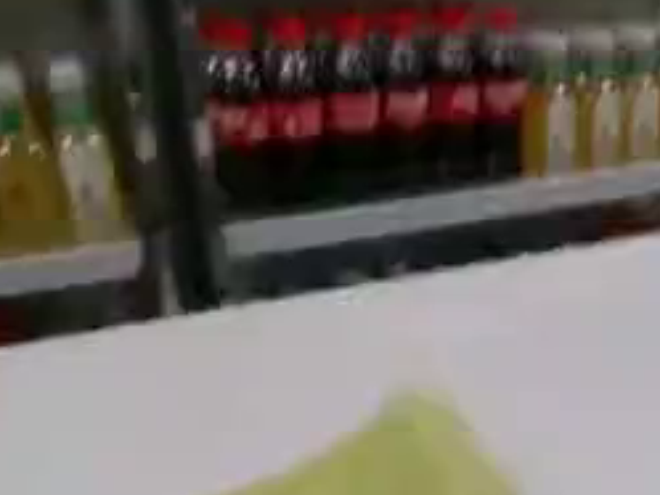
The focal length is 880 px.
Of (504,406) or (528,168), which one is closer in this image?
(504,406)

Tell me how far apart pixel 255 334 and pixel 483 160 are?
729 mm

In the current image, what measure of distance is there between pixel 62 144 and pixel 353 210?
342mm

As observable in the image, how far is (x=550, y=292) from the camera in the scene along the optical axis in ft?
1.86

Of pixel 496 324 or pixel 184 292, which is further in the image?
pixel 184 292

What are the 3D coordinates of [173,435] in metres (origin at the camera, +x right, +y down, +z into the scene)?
(-0.073, 0.089, 0.417)

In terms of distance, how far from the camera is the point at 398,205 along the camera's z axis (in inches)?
44.18

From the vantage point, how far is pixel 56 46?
1.29 m

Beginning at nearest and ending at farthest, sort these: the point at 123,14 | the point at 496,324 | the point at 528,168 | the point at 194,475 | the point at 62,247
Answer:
1. the point at 194,475
2. the point at 496,324
3. the point at 123,14
4. the point at 62,247
5. the point at 528,168

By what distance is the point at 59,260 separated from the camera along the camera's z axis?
39.95 inches

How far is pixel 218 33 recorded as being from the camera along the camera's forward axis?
107.2 cm

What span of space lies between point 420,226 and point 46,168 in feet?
1.47

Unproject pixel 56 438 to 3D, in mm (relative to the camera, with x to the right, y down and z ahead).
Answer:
(-128, 91, 425)

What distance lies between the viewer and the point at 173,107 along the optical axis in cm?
95.9

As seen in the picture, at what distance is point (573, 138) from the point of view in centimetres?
120.9

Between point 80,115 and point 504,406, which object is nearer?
point 504,406

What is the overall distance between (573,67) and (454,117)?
198 mm

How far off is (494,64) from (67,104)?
529 millimetres

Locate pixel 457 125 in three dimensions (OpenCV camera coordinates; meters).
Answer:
(0.169, -0.158, 1.160)

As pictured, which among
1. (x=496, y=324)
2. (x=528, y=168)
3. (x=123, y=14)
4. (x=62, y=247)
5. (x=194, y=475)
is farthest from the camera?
(x=528, y=168)

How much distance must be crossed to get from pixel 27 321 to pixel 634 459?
1.00 metres

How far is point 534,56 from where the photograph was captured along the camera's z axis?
118.9 cm

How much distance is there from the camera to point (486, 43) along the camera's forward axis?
1.16 metres
